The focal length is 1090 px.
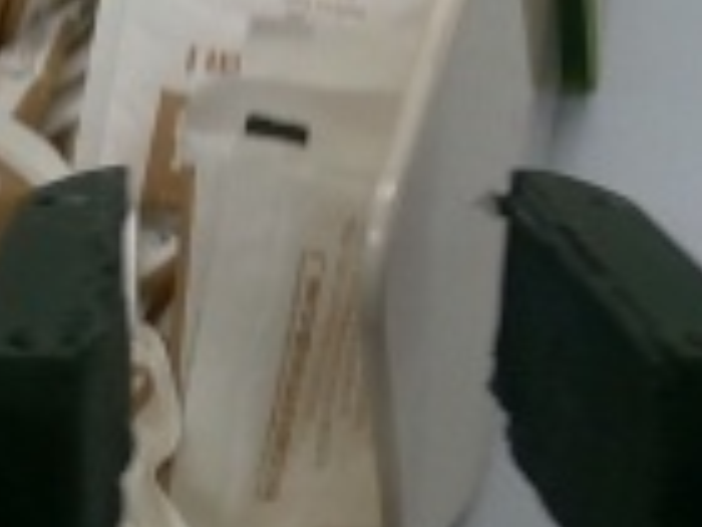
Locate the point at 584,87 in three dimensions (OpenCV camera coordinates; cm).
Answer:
(4.9, -3.8, 23.6)

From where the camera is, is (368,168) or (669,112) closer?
(368,168)

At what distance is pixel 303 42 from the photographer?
0.16 meters

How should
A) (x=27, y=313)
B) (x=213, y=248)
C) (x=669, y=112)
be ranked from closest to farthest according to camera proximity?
(x=27, y=313) < (x=213, y=248) < (x=669, y=112)

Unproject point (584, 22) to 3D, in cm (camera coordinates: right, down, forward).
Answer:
(4.5, -4.7, 21.6)

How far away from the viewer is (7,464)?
7.3cm

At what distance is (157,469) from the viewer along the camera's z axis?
0.476 ft

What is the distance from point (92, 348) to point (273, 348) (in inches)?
2.90

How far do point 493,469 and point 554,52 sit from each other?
0.08 m

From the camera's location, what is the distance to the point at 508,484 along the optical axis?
0.627 ft

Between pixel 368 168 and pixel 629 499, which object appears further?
pixel 368 168

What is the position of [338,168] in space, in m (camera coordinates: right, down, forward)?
(-0.002, -0.013, 0.145)

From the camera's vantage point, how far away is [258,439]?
0.15 m

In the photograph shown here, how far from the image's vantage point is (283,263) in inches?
5.72

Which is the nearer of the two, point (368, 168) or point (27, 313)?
point (27, 313)

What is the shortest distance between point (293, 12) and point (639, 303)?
9.4cm

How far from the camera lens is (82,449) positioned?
0.241 feet

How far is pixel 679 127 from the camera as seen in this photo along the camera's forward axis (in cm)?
22.9

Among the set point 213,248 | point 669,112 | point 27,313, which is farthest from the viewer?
point 669,112

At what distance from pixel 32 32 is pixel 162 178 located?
5.3 centimetres

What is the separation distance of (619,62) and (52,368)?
194 mm

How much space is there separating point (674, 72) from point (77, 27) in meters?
0.13

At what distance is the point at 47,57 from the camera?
18.6 centimetres
